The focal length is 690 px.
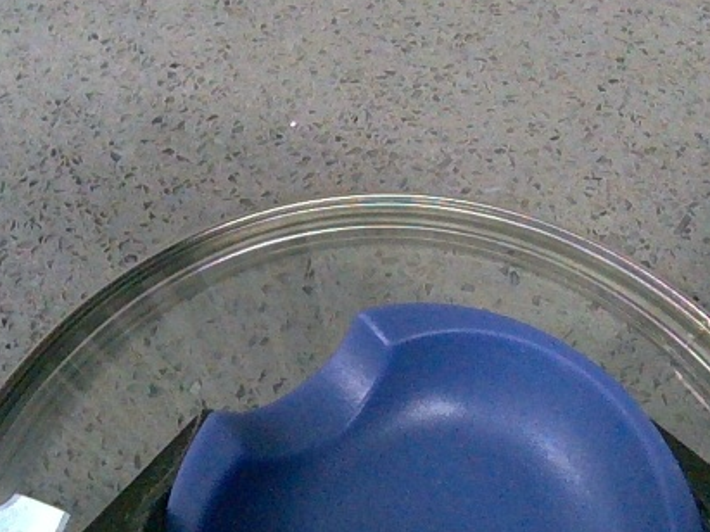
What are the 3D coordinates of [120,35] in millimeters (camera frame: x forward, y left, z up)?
(203, 69, 67)

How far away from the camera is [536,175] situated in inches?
6.93

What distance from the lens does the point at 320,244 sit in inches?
6.16

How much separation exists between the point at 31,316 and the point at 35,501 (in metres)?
0.042

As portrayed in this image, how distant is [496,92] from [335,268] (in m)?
0.075

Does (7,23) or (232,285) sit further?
(7,23)

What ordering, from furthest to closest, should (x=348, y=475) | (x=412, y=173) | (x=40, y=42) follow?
(x=40, y=42)
(x=412, y=173)
(x=348, y=475)

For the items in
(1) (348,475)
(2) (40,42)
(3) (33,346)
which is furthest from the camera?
(2) (40,42)

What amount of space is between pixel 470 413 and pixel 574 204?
10.3 cm

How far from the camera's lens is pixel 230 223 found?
153 millimetres

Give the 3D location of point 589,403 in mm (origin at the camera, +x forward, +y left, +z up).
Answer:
(78, -27, -16)

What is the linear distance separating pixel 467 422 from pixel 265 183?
4.11 inches

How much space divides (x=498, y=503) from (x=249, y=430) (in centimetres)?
2.9

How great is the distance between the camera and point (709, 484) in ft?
0.263

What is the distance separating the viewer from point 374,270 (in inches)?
6.13

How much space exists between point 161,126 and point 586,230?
11.1 cm

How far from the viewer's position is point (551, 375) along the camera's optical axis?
7.9 cm

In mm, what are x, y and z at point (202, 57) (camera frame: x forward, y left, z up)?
(198, 43, 59)

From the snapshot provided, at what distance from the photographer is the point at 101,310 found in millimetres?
139

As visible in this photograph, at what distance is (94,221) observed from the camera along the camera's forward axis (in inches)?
6.45

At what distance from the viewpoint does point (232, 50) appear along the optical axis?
20.0 cm

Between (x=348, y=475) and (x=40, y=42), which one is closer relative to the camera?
(x=348, y=475)

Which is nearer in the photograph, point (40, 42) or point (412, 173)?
point (412, 173)
